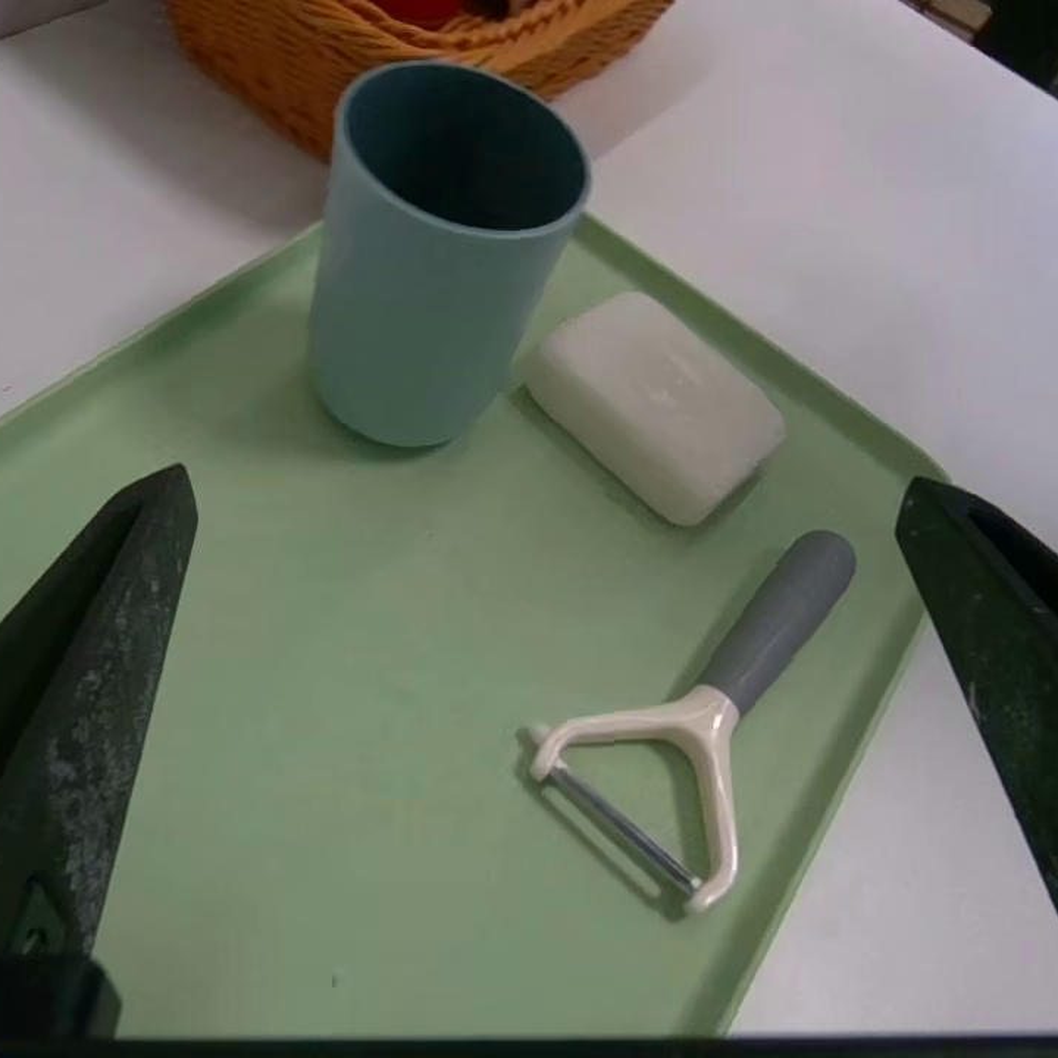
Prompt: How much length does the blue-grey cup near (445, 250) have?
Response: about 11.7 cm

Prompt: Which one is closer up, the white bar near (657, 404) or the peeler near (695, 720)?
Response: the peeler

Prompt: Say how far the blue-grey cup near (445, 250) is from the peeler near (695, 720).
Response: about 15.3 cm

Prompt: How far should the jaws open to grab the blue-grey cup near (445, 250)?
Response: about 6.6 cm

